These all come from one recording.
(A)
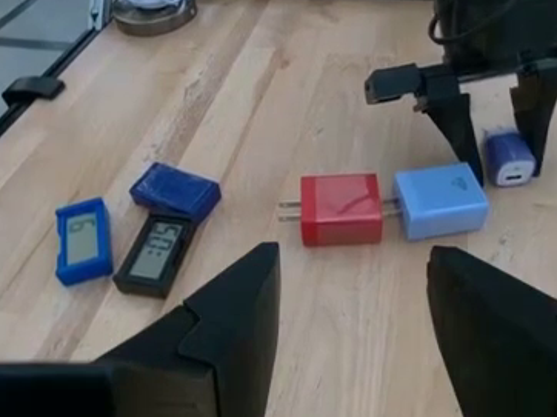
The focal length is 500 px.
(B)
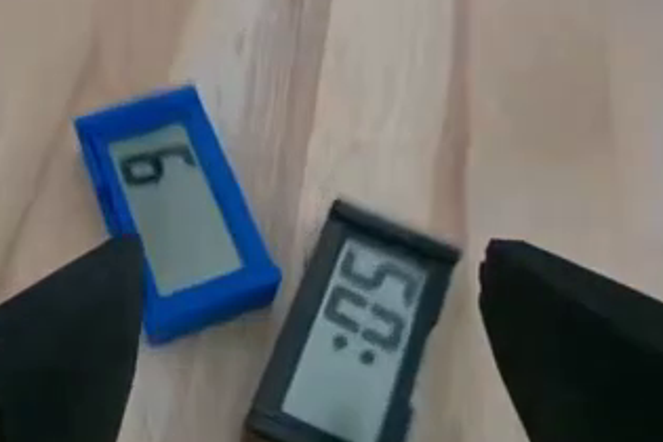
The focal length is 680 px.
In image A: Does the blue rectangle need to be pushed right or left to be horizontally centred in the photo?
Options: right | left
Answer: right
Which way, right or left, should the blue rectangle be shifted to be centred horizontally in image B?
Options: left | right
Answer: right
